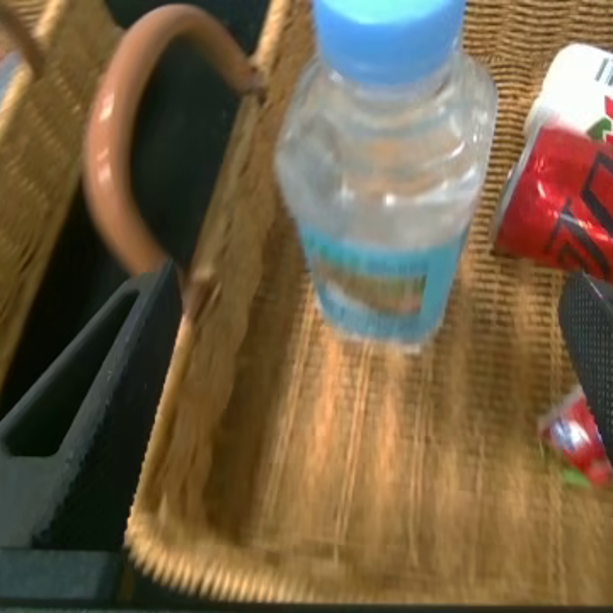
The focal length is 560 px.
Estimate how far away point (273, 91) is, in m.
0.255
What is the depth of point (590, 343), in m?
0.117
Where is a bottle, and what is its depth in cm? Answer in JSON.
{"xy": [383, 152], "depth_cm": 13.5}
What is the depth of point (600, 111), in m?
0.252
